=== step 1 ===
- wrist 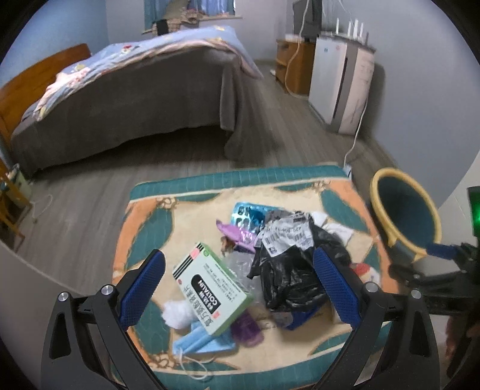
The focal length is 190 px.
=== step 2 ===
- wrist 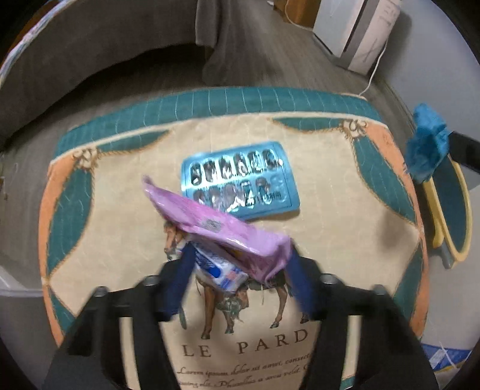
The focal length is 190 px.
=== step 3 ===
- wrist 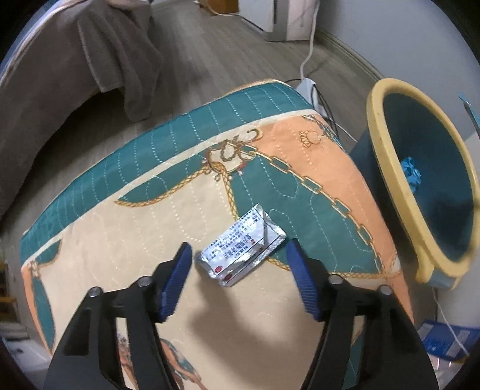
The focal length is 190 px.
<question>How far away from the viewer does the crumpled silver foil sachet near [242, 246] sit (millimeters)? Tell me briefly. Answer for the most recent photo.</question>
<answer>Depth: 116 mm.</answer>
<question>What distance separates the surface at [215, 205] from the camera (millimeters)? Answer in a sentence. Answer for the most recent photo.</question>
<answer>It's about 134 mm away.</answer>
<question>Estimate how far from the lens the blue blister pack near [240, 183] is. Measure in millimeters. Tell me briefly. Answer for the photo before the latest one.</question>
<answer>Roughly 154 mm.</answer>
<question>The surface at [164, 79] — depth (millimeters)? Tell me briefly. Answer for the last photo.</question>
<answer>540 mm from the camera.</answer>
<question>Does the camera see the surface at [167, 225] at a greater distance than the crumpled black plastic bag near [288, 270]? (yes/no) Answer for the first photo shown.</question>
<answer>yes</answer>
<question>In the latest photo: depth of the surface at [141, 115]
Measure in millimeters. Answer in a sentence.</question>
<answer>The surface at [141, 115] sits about 472 mm away.</answer>
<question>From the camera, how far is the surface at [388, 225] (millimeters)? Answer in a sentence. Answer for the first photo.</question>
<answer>Its depth is about 278 mm.</answer>
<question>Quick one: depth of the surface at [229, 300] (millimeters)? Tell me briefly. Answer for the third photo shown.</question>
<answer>About 117 mm from the camera.</answer>
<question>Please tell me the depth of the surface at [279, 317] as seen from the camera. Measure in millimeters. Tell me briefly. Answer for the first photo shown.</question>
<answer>195 mm, roughly.</answer>
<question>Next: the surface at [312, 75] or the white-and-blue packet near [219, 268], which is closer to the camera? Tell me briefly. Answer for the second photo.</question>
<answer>Going with the white-and-blue packet near [219, 268].</answer>
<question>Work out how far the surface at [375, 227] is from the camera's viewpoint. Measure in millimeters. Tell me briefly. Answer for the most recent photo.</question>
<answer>Roughly 117 mm from the viewpoint.</answer>
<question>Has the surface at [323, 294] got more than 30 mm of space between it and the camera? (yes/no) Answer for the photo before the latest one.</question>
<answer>yes</answer>
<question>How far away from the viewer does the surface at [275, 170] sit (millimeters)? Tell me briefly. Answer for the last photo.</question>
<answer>Somewhere near 137 mm.</answer>
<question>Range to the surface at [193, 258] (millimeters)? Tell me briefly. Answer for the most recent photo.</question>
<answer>Maybe 127 mm.</answer>
